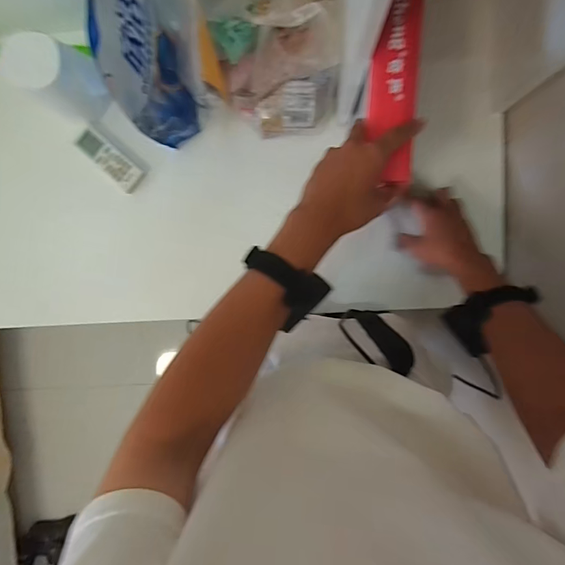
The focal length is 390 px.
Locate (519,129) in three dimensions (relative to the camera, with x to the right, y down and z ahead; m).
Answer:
(0.354, -0.228, 0.610)

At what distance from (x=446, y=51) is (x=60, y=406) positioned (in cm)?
157.2

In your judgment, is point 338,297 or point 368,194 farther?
point 338,297

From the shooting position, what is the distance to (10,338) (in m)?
1.34

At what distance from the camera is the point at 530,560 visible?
203mm

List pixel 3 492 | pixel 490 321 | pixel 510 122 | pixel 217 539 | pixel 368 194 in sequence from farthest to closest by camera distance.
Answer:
pixel 3 492, pixel 510 122, pixel 490 321, pixel 368 194, pixel 217 539

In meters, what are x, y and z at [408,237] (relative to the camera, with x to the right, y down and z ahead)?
(0.191, -0.066, 0.604)

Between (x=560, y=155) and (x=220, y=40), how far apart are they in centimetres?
48.7

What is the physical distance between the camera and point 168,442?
0.30 metres

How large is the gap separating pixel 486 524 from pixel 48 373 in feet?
5.01

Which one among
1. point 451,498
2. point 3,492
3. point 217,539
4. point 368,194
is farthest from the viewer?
point 3,492

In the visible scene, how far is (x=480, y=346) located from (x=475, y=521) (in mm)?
278

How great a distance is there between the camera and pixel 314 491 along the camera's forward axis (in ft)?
0.85

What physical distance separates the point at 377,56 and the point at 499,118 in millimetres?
307

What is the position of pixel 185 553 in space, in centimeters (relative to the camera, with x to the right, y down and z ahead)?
(-6.0, 16.8, 23.3)

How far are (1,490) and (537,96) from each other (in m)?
1.84

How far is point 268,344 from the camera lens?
36.8 centimetres

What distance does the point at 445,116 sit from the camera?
0.66 metres

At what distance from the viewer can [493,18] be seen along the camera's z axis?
62.6 centimetres

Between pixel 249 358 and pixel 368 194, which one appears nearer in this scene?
pixel 249 358

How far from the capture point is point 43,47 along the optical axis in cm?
54.1

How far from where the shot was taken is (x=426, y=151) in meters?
0.68

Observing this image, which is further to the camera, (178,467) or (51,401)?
(51,401)
